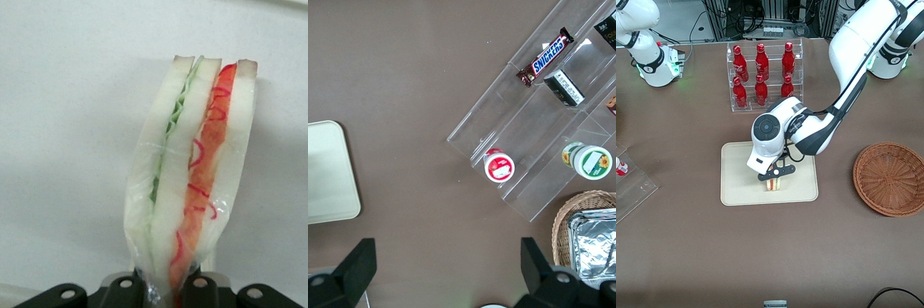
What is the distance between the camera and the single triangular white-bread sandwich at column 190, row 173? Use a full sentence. The camera sees the single triangular white-bread sandwich at column 190, row 173 at a depth of 5.2 inches.
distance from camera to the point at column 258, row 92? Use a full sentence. As far as I can tell, the point at column 258, row 92 is 8.0 inches from the camera.
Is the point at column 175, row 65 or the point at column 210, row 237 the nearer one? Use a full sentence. Between the point at column 175, row 65 and the point at column 210, row 237, the one closer to the camera is the point at column 210, row 237.
